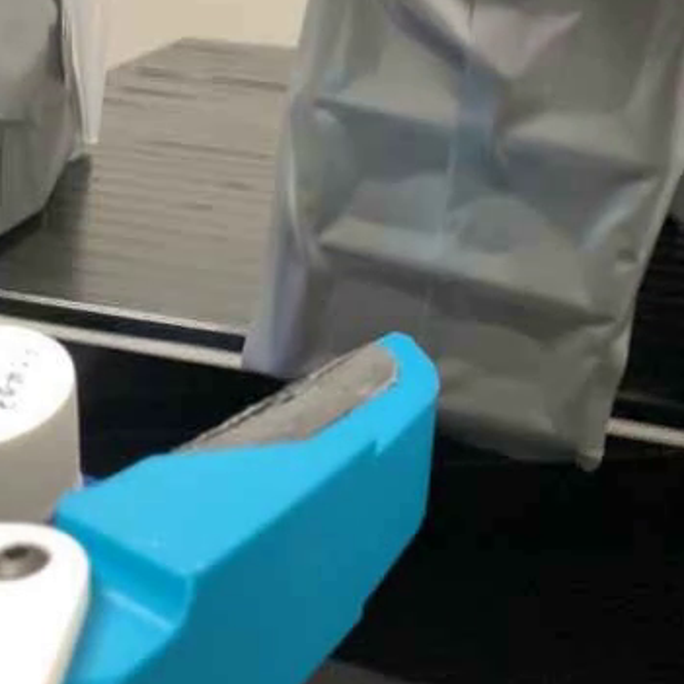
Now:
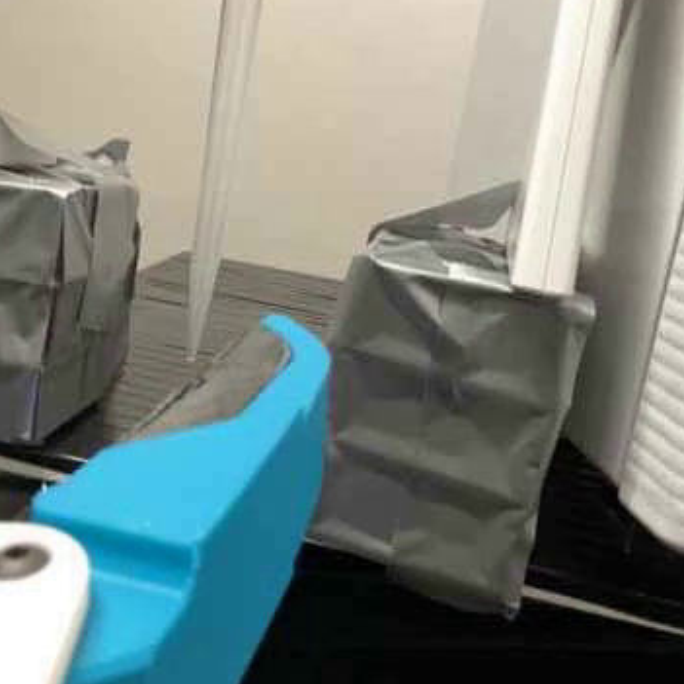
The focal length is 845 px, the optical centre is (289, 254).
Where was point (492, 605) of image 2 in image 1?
[561, 453]
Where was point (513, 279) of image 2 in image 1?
out of view
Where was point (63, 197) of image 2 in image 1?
out of view
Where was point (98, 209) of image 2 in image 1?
out of view
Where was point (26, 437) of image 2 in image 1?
out of view
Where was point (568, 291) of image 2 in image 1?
out of view
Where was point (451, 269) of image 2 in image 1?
out of view
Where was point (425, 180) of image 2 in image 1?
out of view
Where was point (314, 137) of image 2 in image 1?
out of view
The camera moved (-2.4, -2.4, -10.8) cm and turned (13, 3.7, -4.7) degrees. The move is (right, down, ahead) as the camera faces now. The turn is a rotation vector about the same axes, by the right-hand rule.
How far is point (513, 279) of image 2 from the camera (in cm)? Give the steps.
Match in image 1: out of view, so can't triangulate
Depth by eye: about 28.2 cm
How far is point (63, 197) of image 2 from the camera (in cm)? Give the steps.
Match in image 1: out of view, so can't triangulate
Depth by eye: about 34.8 cm
